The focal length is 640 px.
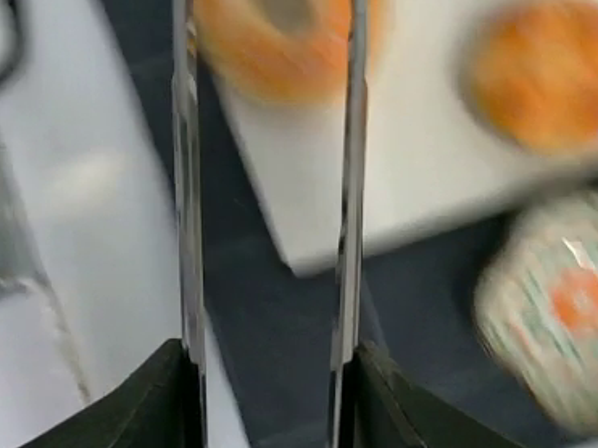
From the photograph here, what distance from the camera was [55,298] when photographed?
0.326 m

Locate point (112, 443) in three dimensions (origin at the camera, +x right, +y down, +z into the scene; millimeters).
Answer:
(-26, 30, 85)

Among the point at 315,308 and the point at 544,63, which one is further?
the point at 315,308

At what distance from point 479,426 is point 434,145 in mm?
214

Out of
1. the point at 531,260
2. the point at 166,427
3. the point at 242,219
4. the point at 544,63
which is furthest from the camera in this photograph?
the point at 242,219

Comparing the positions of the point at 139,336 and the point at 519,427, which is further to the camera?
the point at 139,336

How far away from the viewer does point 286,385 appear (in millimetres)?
307

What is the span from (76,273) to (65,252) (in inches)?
0.49

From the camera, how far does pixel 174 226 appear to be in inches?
12.59

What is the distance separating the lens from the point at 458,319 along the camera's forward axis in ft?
0.979

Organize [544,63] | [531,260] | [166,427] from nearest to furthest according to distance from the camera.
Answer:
[166,427] → [544,63] → [531,260]

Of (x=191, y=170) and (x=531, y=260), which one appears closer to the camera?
(x=531, y=260)

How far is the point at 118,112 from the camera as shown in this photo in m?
0.325

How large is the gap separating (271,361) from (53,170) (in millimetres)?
150

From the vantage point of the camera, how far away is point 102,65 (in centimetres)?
32.6

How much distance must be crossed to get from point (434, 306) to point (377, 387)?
0.194 metres

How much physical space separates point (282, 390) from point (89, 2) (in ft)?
0.719

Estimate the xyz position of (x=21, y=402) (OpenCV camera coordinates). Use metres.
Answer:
(-0.146, 0.094, 0.324)

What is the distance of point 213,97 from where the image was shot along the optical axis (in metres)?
0.313

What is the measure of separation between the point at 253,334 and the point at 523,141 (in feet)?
0.497

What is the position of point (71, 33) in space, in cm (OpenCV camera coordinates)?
(-11.7, -9.8, 32.7)

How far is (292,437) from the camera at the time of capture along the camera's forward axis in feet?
1.003

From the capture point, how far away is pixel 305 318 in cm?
30.7
